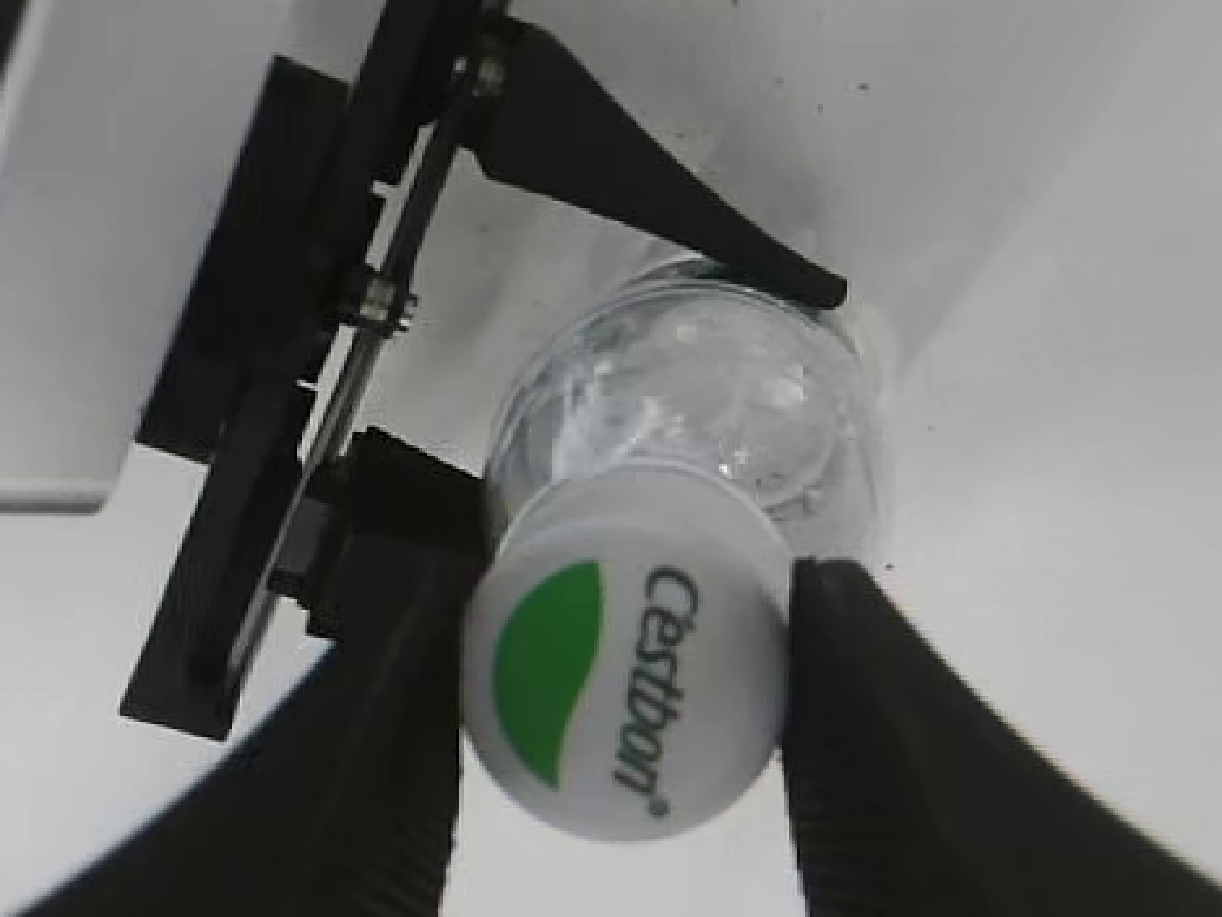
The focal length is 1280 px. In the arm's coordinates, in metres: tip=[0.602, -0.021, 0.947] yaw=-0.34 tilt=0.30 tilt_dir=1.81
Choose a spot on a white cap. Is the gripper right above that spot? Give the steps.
White cap: at (624, 686)
Where the gripper would land: (629, 658)
Gap right in the picture ~ 0.001 m
Gap up in the picture ~ 0.000 m
Picture right, in the arm's axes = (cos(yaw), sin(yaw)) = (cos(-0.34), sin(-0.34)) = (0.943, -0.333)
Picture up, in the arm's axes = (-sin(yaw), cos(yaw)) = (0.333, 0.943)
Move = gap right * picture right + gap up * picture up = 0.001 * (0.943, -0.333) + 0.000 * (0.333, 0.943) = (0.001, 0.000) m
New position = tip + move = (0.602, -0.021) + (0.001, 0.000) = (0.603, -0.021) m
Distance to move = sqrt(0.001**2 + 0.000**2) = 0.001 m
Lined up (within 0.02 m)? 0.001 < 0.02, so yes
